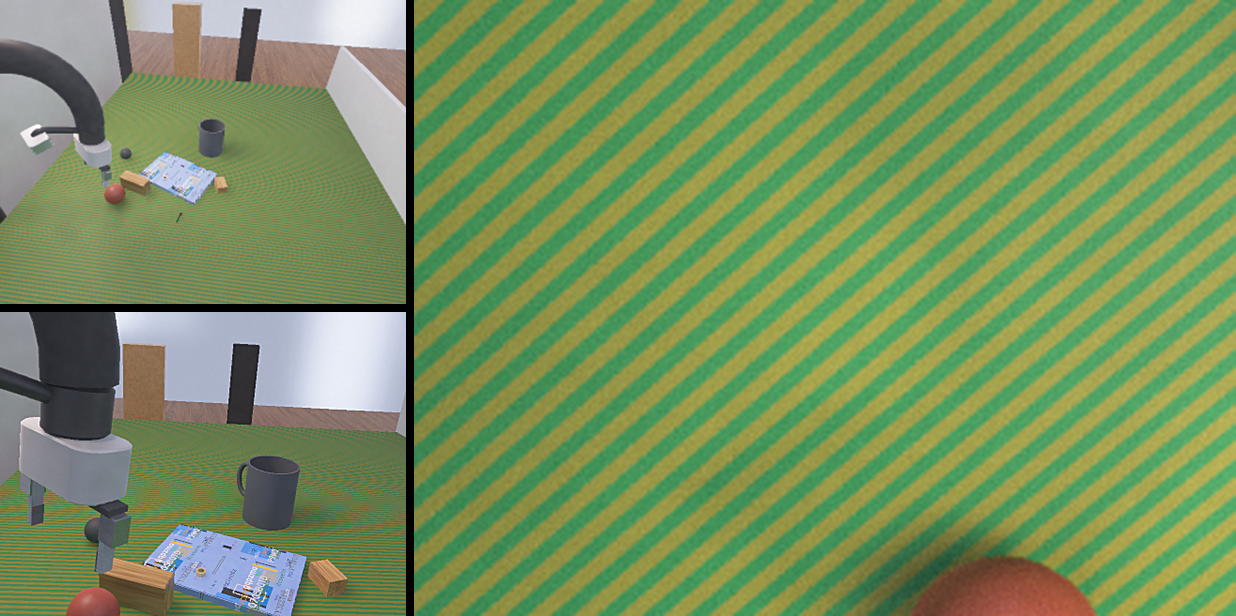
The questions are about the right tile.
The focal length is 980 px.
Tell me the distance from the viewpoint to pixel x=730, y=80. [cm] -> 28.1 centimetres.
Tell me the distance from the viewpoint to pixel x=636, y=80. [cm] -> 28.3 centimetres.
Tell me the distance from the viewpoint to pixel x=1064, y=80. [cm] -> 27.2 centimetres.
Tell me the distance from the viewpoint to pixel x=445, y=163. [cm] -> 29.1 centimetres.
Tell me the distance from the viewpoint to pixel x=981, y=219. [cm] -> 27.8 centimetres.
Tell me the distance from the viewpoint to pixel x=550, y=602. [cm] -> 30.1 centimetres.
